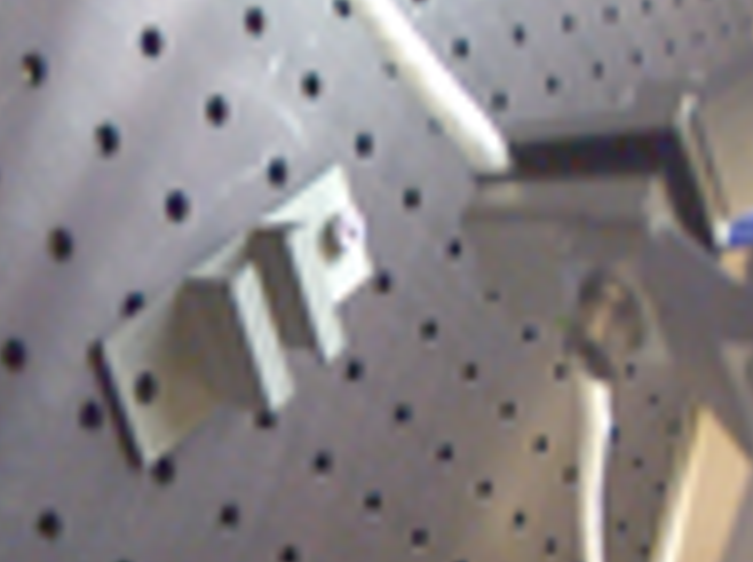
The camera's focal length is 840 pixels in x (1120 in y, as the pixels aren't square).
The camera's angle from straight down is 41°.
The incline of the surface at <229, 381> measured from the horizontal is 87°.
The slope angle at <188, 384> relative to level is 1°.
